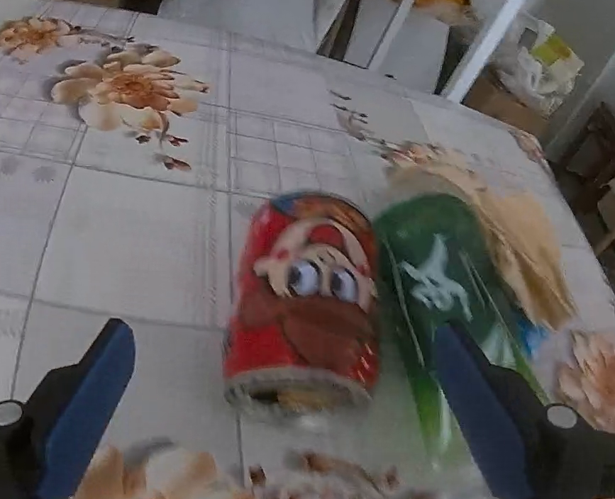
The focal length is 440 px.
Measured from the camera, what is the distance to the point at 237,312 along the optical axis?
17.1 cm

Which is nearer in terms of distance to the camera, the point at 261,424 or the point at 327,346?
the point at 327,346

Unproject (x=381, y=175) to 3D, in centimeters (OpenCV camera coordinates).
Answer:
(6.1, -5.9, 34.6)

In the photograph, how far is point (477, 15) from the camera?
1556 millimetres

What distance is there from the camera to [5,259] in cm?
17.9

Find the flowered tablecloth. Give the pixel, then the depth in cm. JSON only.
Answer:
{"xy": [29, 191], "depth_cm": 21.1}

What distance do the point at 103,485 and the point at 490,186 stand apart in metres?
0.41

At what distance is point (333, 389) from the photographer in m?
0.16

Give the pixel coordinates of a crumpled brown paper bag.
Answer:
[527, 247]

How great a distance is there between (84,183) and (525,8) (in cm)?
230.1

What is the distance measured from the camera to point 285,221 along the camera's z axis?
0.626 feet

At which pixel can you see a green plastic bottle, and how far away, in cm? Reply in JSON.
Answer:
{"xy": [435, 283], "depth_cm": 20.5}

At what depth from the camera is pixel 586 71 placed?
57.52 inches

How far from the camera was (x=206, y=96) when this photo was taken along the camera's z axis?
330 mm

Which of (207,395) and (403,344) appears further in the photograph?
(403,344)

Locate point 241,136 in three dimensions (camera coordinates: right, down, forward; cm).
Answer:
(-4.9, -8.4, 31.4)

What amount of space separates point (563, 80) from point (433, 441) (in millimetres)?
1802

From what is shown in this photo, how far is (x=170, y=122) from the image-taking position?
295mm

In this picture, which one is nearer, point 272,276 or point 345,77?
point 272,276

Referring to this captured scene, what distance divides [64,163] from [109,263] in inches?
3.22
